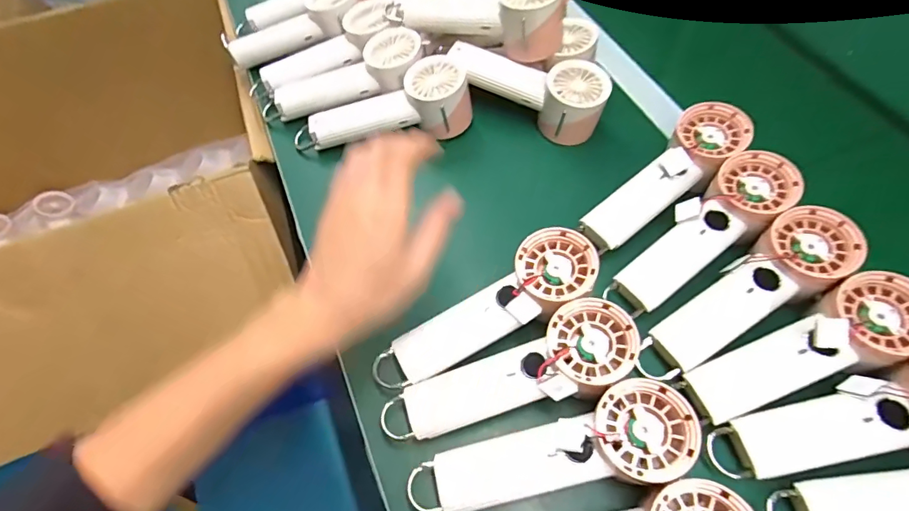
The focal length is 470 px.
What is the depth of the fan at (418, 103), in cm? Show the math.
Endpoints: (295, 133), (472, 118)
Real size ≈ 18.7 cm
Apparent size = √((472 - 295)² + (133 - 118)²) = 178 px
Distance = focal length · real size / apparent size = 470 · 18.7 / 178 = 49.4 cm
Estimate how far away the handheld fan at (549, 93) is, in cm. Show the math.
Endpoints: (457, 41), (591, 136)
Real size ≈ 17.5 cm
Apparent size = √((591 - 457)² + (136 - 41)²) = 164 px
Distance = focal length · real size / apparent size = 470 · 17.5 / 164 = 50.2 cm
